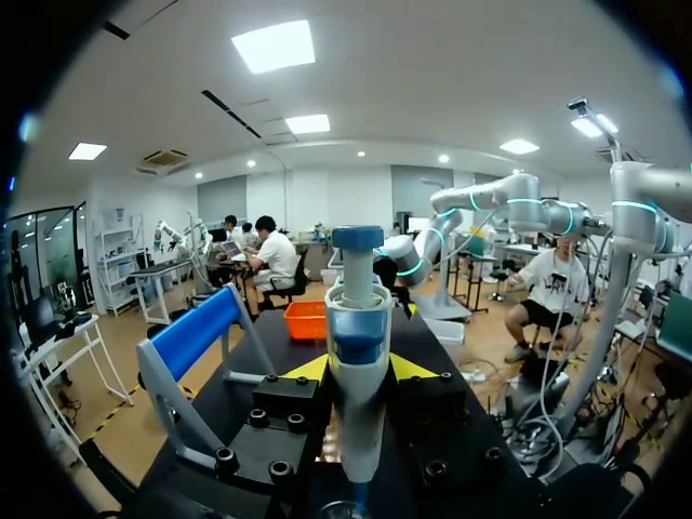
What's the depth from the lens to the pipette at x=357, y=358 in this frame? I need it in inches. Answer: Close to 3.2 inches.
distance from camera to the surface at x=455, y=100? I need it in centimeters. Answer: Close to 201.7 centimeters.
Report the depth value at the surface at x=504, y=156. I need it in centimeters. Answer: Depth: 377.2 centimeters.
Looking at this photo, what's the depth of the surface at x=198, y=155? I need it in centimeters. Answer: Close to 308.4 centimeters.
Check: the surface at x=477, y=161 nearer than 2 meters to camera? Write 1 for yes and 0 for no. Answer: 0
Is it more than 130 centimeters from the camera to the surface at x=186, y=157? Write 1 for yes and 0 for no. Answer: 1
